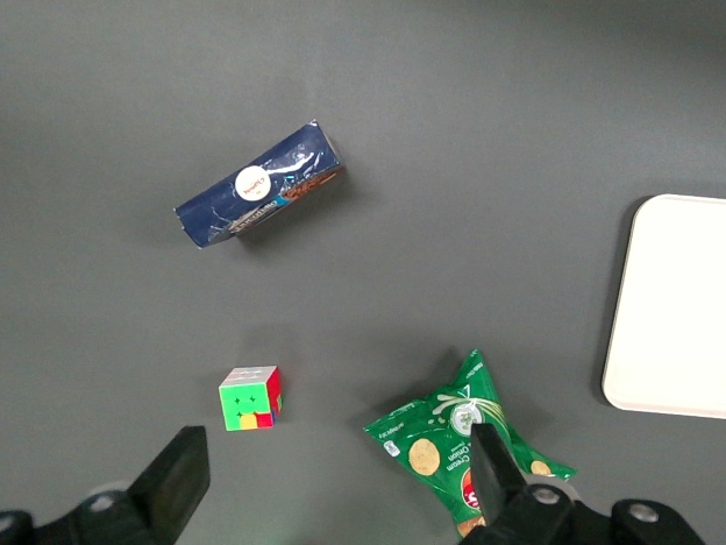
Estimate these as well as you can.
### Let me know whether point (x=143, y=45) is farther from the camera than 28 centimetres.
yes

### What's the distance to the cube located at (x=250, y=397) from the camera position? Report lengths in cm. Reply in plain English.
The estimated depth of the cube located at (x=250, y=397) from the camera is 45.7 centimetres.

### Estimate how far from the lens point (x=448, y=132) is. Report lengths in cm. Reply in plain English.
The z-distance from the camera to point (x=448, y=132) is 46.3 centimetres.

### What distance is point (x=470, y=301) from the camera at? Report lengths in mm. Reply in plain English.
Point (x=470, y=301) is at a depth of 506 millimetres.

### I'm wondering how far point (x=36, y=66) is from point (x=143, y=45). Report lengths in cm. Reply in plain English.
A straight line from point (x=143, y=45) to point (x=36, y=66) would be 11.0 centimetres long.

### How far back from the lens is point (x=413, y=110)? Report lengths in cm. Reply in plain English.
The depth of point (x=413, y=110) is 45.8 centimetres.

